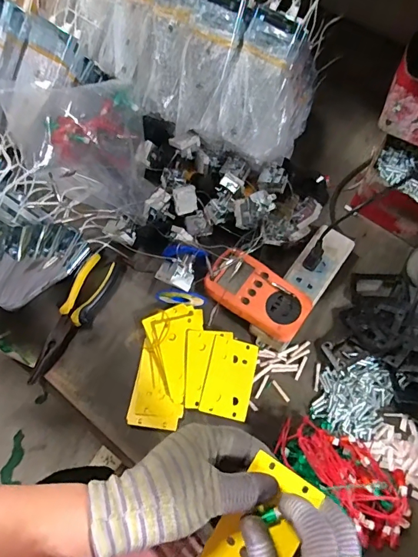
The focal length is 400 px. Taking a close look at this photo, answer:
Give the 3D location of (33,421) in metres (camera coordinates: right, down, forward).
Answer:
(-0.525, 0.428, 1.209)

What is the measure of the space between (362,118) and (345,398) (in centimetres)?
43.7

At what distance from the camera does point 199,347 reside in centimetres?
51.5

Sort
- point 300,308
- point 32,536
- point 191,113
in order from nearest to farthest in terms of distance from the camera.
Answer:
point 32,536
point 300,308
point 191,113

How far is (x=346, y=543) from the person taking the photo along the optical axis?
28.4 centimetres

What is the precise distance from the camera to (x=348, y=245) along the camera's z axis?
55.0 cm

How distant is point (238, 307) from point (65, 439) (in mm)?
955

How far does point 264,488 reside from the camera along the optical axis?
0.305 m

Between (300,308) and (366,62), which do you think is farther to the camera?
(366,62)

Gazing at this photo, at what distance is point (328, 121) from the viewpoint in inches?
25.43

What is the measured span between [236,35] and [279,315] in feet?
1.113

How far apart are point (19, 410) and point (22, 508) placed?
42.13 inches

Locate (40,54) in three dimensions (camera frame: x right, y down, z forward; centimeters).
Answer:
(-22.3, -29.7, 53.7)

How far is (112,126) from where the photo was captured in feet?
1.882

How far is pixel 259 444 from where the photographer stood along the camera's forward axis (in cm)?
34.0

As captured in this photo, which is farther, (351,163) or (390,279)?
(351,163)

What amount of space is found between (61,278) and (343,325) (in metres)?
0.383

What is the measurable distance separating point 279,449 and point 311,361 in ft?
0.383

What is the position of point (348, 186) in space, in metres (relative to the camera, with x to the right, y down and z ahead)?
(0.215, -0.141, 0.623)

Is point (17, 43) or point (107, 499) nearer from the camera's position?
point (107, 499)

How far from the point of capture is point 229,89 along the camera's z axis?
0.515m

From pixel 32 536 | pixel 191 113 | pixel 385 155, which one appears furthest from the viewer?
pixel 385 155

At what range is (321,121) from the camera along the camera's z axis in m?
0.645
